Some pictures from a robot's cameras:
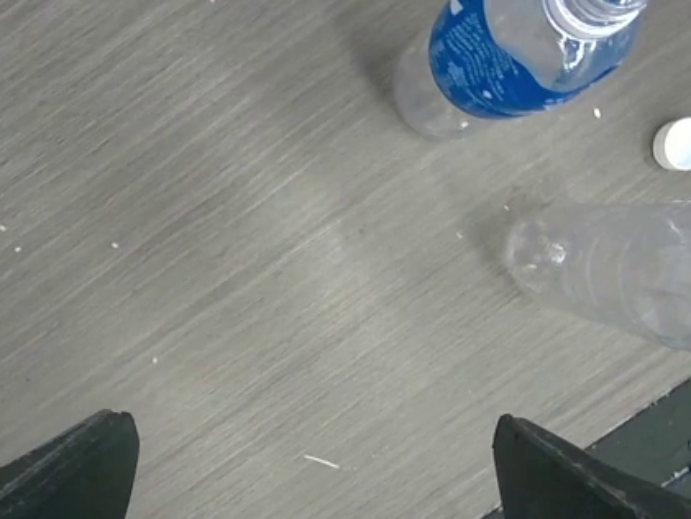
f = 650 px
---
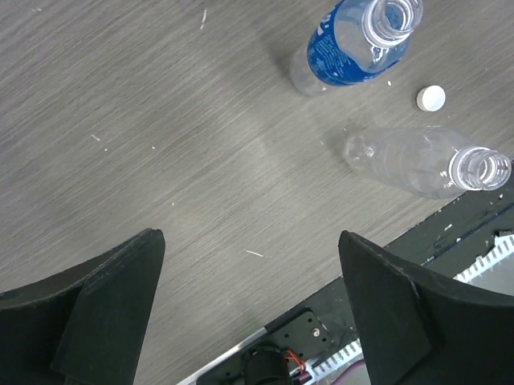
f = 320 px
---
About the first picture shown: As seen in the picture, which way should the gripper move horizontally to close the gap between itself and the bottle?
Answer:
right
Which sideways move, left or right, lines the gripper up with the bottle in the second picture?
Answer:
right
